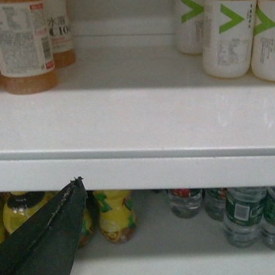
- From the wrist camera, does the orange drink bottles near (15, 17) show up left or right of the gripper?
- The answer is left.
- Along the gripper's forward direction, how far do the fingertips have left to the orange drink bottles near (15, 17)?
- Approx. 27.5 cm.
